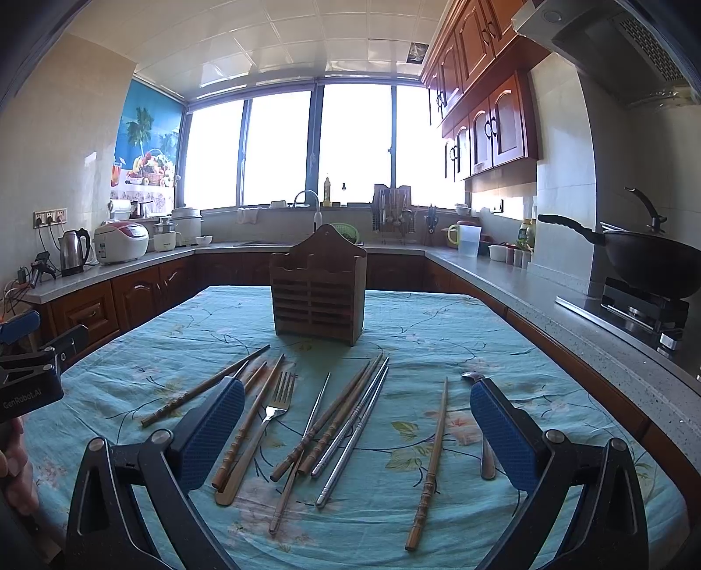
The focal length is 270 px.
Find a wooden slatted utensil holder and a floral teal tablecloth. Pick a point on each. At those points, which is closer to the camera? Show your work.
Wooden slatted utensil holder: at (319, 293), depth ≈ 41.4 cm
Floral teal tablecloth: at (421, 325), depth ≈ 50.6 cm
Comparison: 41.4 < 50.6
Closer: wooden slatted utensil holder
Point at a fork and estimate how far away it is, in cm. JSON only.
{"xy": [274, 410], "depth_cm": 25.5}
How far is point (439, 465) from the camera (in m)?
0.19
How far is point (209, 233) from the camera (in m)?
2.02
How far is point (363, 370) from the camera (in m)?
0.34
